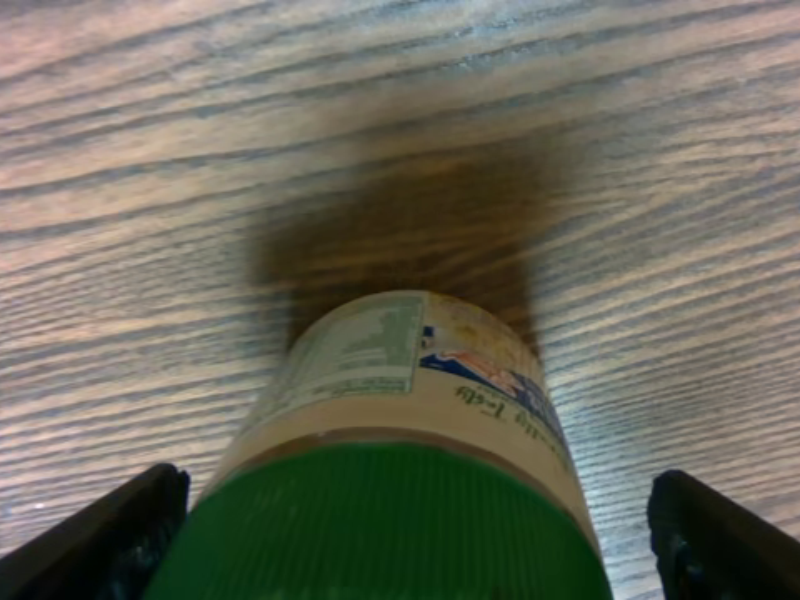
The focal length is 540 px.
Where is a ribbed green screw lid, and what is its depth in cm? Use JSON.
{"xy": [380, 522], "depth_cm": 6.2}
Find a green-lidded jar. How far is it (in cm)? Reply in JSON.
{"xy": [395, 492], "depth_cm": 6.6}
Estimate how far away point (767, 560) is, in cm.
6.4
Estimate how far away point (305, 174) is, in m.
0.118
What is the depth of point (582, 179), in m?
0.117
